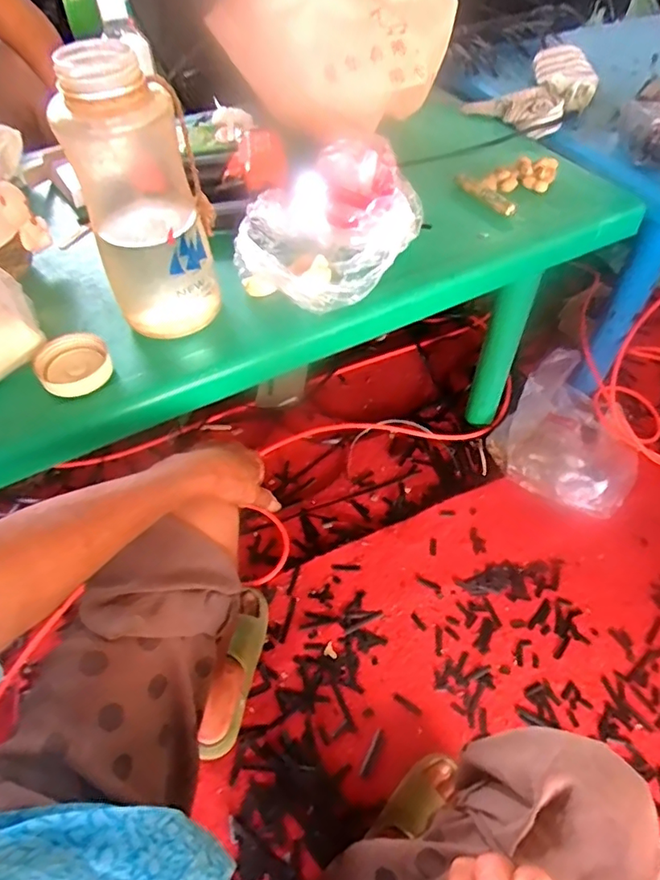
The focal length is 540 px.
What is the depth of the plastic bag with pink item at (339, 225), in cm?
61.2
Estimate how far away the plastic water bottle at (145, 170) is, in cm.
49.5
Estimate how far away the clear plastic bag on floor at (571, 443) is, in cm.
103.1
